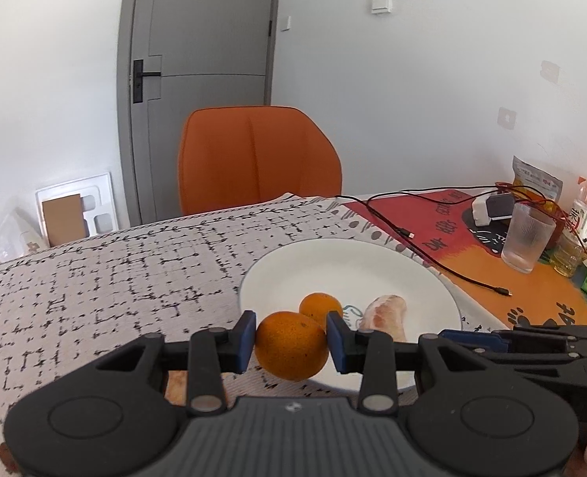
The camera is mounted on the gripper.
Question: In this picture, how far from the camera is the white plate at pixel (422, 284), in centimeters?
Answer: 29.0 centimeters

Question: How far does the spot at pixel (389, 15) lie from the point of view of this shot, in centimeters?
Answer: 79.9 centimeters

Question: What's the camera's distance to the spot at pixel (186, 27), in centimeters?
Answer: 117.5 centimeters

